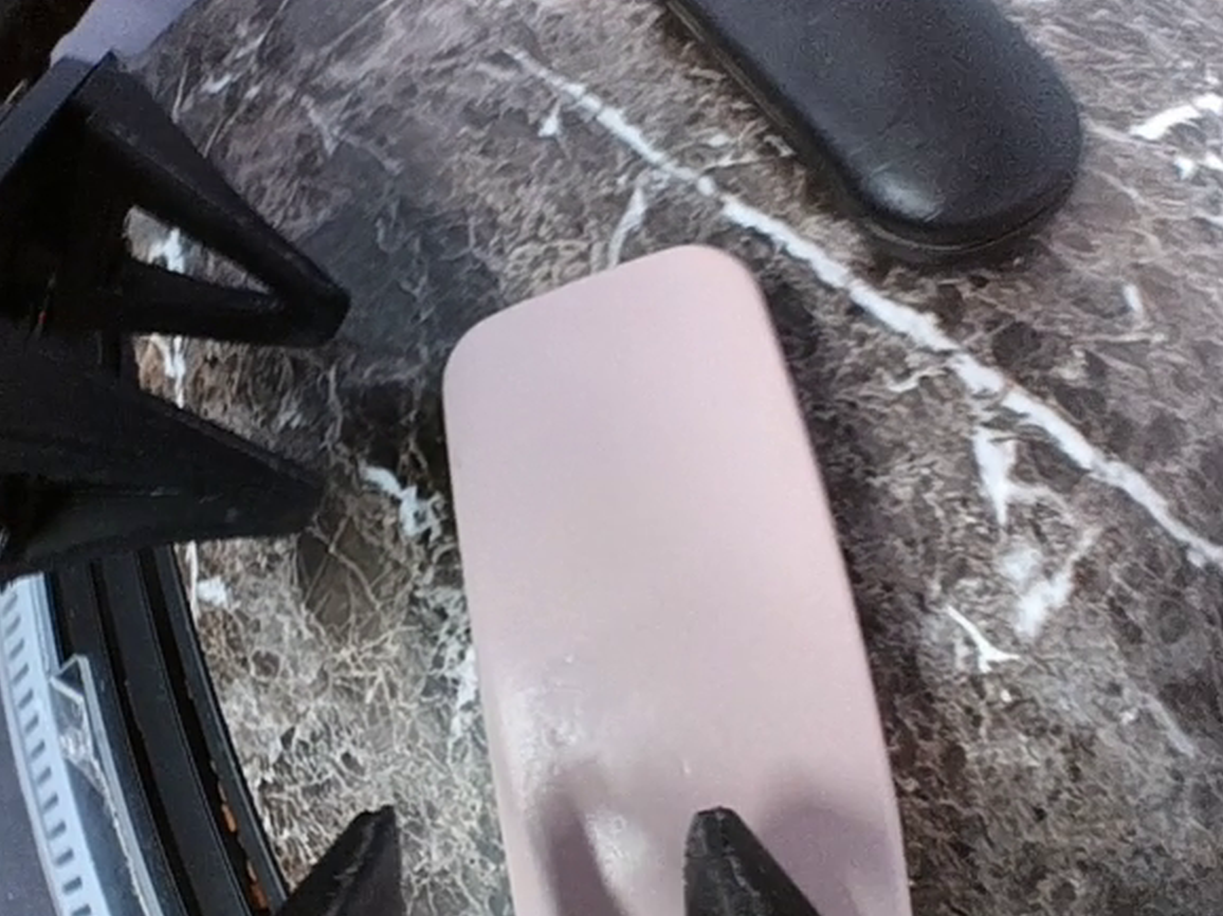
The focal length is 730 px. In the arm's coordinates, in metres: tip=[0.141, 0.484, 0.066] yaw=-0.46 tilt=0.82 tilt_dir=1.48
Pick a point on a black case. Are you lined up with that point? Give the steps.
Black case: pixel (893, 75)
Spot straight below the gripper: (595, 819)
Offset right in the picture ≈ 0.072 m
Offset up in the picture ≈ 0.136 m
Picture right, in the arm's axes = (cos(yaw), sin(yaw)) = (cos(-0.46), sin(-0.46)) = (0.896, -0.444)
Picture up, in the arm's axes = (-sin(yaw), cos(yaw)) = (0.444, 0.896)
Move = offset right × picture right + offset up × picture up = 0.072 × (0.896, -0.444) + 0.136 × (0.444, 0.896) = (0.125, 0.090) m
Goal = tip + move = (0.141, 0.484) + (0.125, 0.090) = (0.266, 0.574) m
Distance to move = √(0.125² + 0.090²) = 0.154 m
Lined up (within 0.02 m)? 0.154 ≥ 0.02, so no
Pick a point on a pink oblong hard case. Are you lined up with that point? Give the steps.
Pink oblong hard case: pixel (673, 671)
Spot straight below the gripper: (595, 819)
Offset right in the picture ≈ 0.014 m
Offset up in the picture ≈ 0.025 m
Picture right, in the arm's axes = (cos(yaw), sin(yaw)) = (cos(-0.46), sin(-0.46)) = (0.896, -0.444)
Picture up, in the arm's axes = (-sin(yaw), cos(yaw)) = (0.444, 0.896)
Move = offset right × picture right + offset up × picture up = 0.014 × (0.896, -0.444) + 0.025 × (0.444, 0.896) = (0.024, 0.016) m
Goal = tip + move = (0.141, 0.484) + (0.024, 0.016) = (0.165, 0.500) m
Distance to move = √(0.024² + 0.016²) = 0.029 m
Lined up (within 0.02 m)? 0.029 ≥ 0.02, so no
